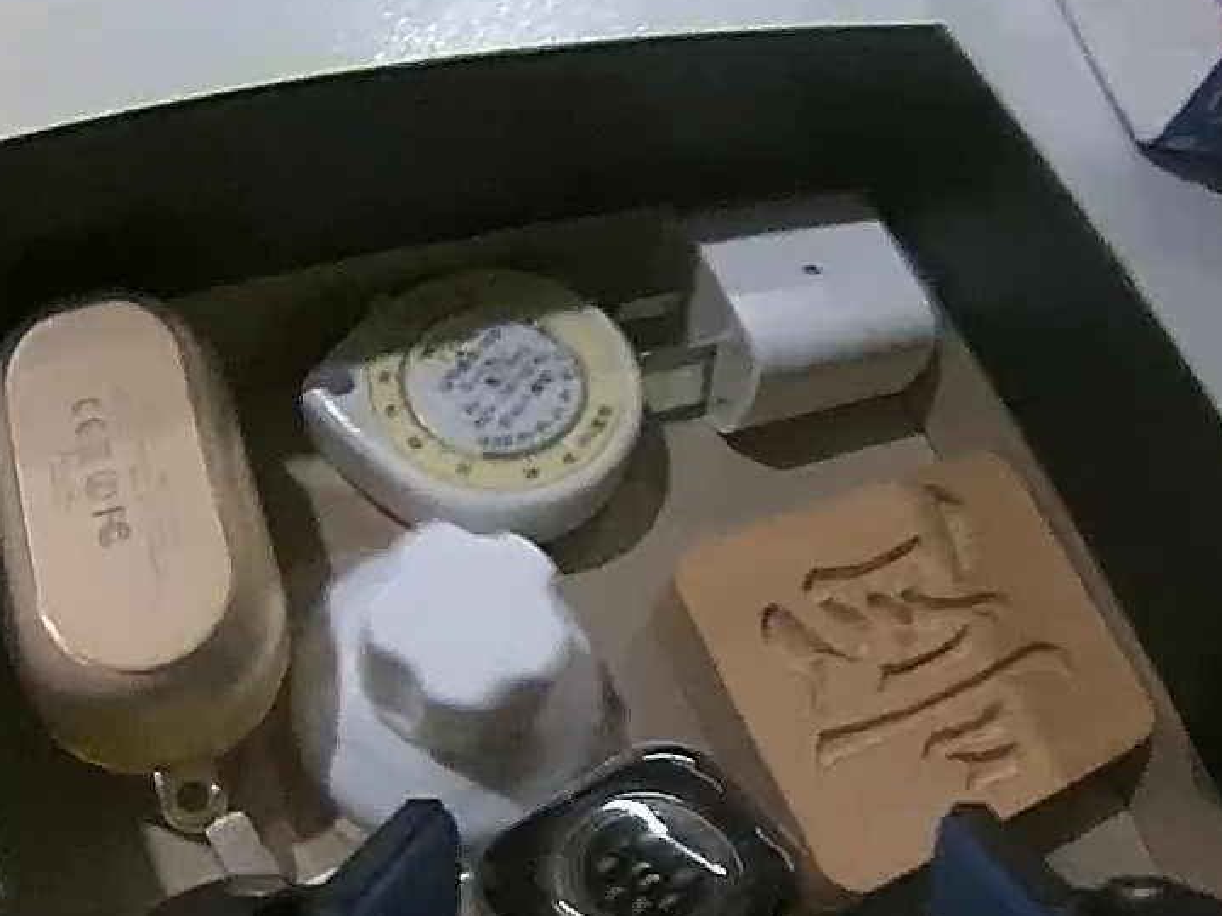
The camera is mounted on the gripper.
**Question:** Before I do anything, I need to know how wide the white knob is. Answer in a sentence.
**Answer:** From the image, the width of the white knob is estimated at 0.028 m.

